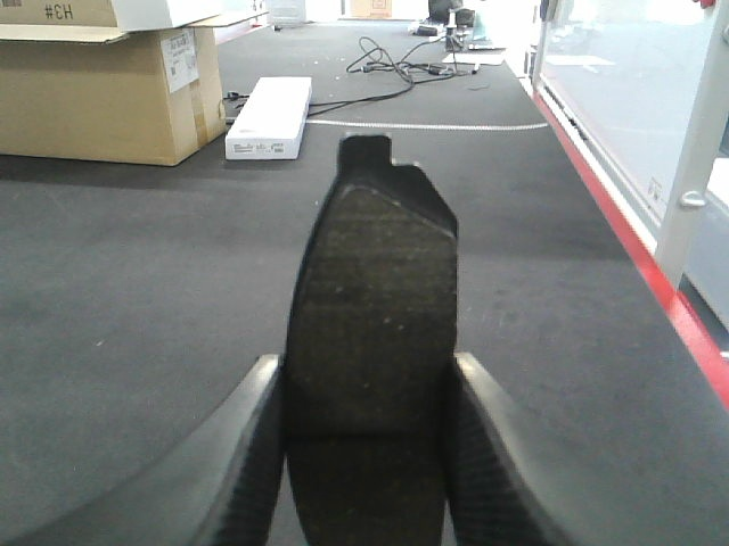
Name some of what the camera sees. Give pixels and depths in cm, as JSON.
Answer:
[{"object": "conveyor", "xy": [136, 296], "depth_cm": 67.4}]

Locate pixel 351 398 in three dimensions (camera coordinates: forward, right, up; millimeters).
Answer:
(95, -2, -24)

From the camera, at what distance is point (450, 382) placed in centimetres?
11.4

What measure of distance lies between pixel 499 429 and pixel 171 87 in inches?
41.53

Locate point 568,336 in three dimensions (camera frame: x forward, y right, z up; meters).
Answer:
(0.601, 0.217, -0.086)

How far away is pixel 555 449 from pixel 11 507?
469 millimetres

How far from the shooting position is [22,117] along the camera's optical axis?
107.5 centimetres

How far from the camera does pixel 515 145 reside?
118.4cm

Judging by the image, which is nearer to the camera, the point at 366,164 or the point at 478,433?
the point at 478,433

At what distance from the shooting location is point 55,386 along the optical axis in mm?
534

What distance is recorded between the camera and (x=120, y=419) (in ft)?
1.633

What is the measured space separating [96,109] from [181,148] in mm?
161

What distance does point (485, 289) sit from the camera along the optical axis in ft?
2.248

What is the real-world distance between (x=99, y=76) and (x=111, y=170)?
0.166 m

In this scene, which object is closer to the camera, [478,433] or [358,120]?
[478,433]

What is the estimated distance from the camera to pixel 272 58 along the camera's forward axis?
7.018 feet

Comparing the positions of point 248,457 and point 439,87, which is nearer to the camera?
point 248,457

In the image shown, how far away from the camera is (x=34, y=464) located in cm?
45.4
